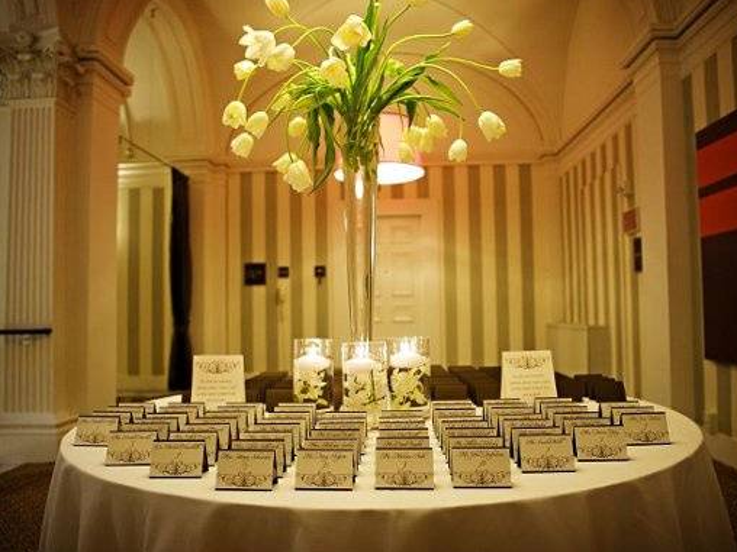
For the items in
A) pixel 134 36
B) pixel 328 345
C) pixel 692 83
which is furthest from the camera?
pixel 134 36

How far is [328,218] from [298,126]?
550 centimetres

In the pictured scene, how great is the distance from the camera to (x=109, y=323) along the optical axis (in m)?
4.19

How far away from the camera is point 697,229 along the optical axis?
3705 mm

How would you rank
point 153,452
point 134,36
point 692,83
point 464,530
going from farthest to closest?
point 134,36, point 692,83, point 153,452, point 464,530

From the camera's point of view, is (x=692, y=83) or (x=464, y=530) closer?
(x=464, y=530)

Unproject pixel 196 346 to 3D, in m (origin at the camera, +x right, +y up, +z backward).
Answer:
(-1.92, -0.79, -6.70)

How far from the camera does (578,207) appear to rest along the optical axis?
20.7 ft

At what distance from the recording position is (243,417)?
137 cm

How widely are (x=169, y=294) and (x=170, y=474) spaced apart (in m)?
6.26

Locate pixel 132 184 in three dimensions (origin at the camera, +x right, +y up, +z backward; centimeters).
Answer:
(-280, 109, -714)

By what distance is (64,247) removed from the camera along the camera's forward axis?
3.92 metres

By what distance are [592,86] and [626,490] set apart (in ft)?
17.8

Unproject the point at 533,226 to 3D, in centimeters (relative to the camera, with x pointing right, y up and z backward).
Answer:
(194, 58, -701)

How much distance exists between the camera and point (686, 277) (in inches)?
146

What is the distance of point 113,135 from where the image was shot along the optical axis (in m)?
4.30

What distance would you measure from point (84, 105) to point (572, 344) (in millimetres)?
4714

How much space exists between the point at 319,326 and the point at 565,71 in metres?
3.94

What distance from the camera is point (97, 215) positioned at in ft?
13.3

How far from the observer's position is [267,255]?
711 centimetres

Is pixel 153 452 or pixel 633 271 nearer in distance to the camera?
pixel 153 452

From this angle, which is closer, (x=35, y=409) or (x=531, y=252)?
(x=35, y=409)

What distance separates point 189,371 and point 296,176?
5.54 metres
